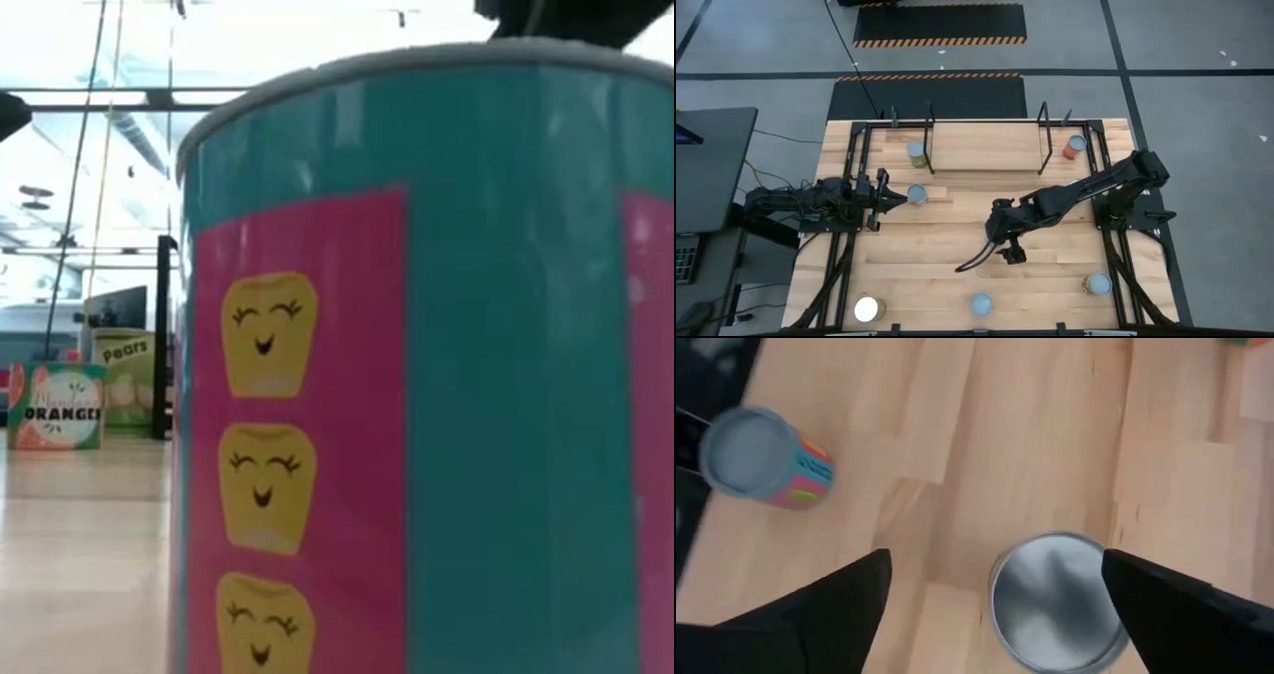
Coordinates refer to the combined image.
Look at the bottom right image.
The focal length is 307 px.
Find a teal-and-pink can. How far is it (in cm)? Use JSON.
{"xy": [765, 459], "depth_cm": 20.7}
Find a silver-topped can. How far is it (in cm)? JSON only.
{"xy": [1055, 607], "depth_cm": 14.4}
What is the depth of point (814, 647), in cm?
6.4
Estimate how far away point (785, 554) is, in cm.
24.7
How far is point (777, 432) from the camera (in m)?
0.207
